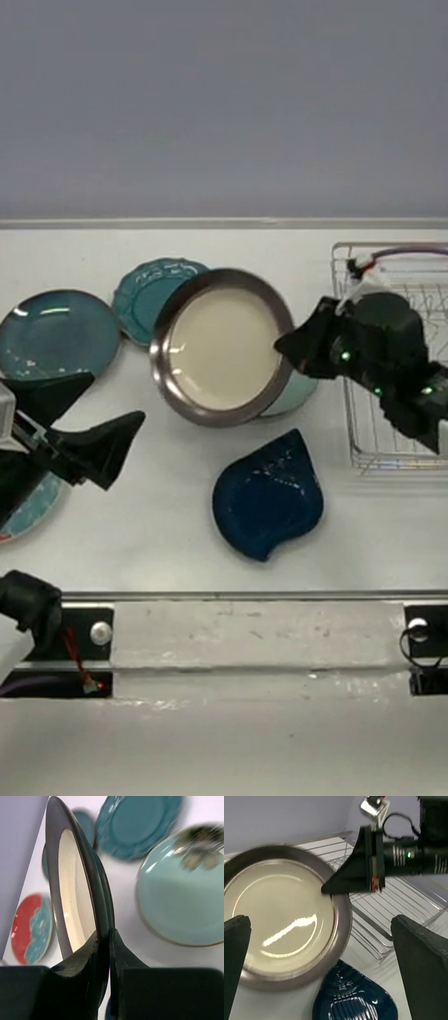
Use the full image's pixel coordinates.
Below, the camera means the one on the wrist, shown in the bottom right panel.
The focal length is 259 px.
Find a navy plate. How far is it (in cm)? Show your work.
Position in the image: (355, 1008)
Endpoints: (314, 1001), (393, 1001)
Apparent size = 393 - 314 = 79 px
True size ≈ 14.8 cm
Depth = focal length * true size / apparent size = 259 * 14.8 / 79 = 48.5 cm
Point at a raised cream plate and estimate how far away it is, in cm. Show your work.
Position in the image: (276, 916)
Endpoints: (234, 857), (323, 975)
Apparent size = sqrt((323 - 234)^2 + (975 - 857)^2) = 148 px
True size ≈ 21.7 cm
Depth = focal length * true size / apparent size = 259 * 21.7 / 148 = 38.0 cm
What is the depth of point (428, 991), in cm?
9.6
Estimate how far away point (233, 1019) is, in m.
0.42
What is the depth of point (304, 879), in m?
0.42
